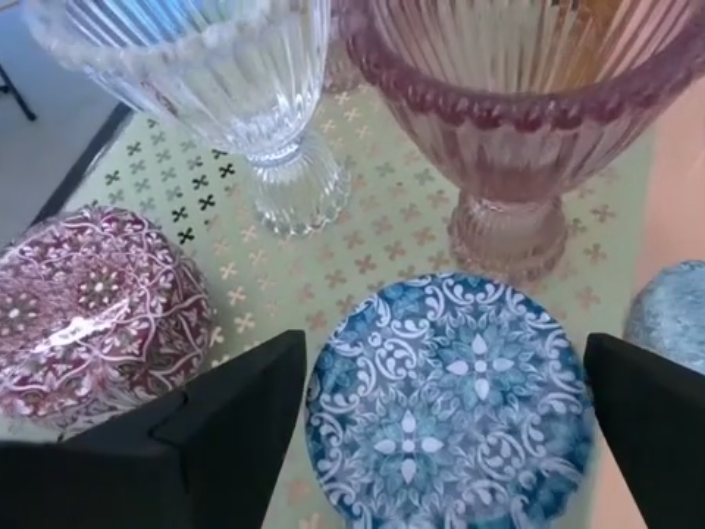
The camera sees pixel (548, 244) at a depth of 6 in.
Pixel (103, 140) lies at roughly 66 in from the camera.
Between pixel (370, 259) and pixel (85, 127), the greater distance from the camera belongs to pixel (85, 127).
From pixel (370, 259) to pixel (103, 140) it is 70 in.
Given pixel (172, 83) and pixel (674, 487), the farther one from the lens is pixel (172, 83).
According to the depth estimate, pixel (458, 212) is 6 in from the camera.
